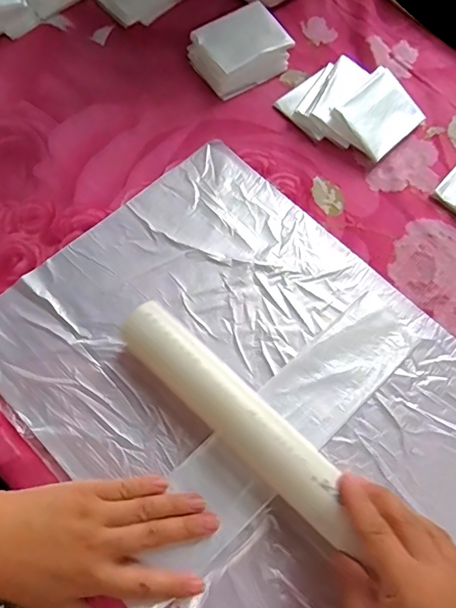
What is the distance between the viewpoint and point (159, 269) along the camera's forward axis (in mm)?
390

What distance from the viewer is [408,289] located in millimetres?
398

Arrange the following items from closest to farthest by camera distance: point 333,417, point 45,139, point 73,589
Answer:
point 73,589 → point 333,417 → point 45,139

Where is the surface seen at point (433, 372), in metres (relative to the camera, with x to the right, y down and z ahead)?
(0.166, 0.056, 0.370)

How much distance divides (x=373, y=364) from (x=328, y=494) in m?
0.119

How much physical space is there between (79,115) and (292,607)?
0.457 m

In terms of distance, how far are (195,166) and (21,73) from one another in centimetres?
20.2

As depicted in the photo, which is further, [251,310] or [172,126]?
[172,126]

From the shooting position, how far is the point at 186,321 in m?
0.375

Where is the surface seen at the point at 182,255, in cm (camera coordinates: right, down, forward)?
(-4.0, -4.2, 39.6)

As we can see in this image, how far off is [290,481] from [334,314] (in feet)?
0.484

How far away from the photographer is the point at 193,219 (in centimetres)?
41.3

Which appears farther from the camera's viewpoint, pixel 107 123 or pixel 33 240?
pixel 107 123

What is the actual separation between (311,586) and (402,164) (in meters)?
0.373

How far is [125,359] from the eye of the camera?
14.10 inches

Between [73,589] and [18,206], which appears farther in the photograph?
[18,206]

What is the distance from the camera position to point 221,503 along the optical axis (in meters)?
0.320

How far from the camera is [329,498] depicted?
0.287 metres

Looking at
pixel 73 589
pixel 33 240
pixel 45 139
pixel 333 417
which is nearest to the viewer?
pixel 73 589

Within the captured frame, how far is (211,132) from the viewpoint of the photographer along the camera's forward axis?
0.449 meters

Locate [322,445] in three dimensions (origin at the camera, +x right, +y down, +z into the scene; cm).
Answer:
(7.1, 10.7, 34.1)

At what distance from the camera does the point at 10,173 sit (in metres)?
0.417

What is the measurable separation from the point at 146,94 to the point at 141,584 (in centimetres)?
42.9
